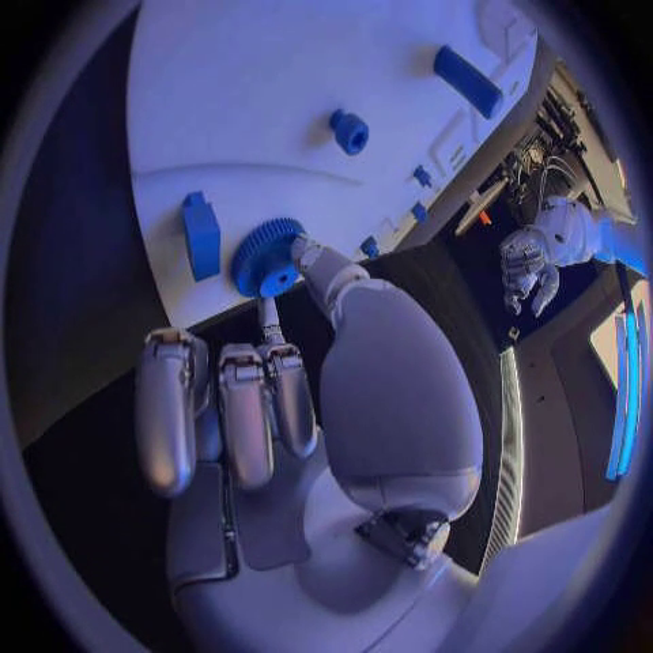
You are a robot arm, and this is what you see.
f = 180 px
**From the camera, how far is the small blue block at pixel x=202, y=236?**
54 mm

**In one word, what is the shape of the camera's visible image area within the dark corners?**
Circular

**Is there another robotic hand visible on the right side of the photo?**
Yes, another robotic hand is visible on the right side.

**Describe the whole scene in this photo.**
A silver and grey robotic hand is pinching a blue toothed part at the edge of a white surface. Several other blue parts of different shapes are on the surface. A second robotic hand is visible off to the right, with cables and equipment in the background.

